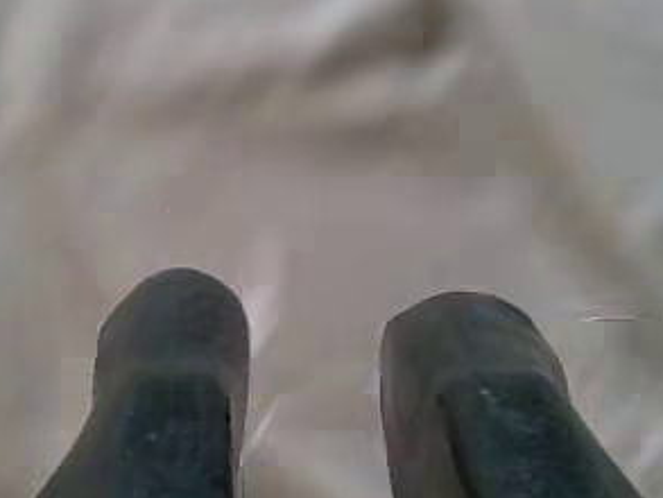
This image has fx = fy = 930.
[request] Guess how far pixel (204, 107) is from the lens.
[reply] 266 mm
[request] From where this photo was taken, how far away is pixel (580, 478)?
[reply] 65 mm
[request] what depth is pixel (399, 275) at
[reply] 260 mm
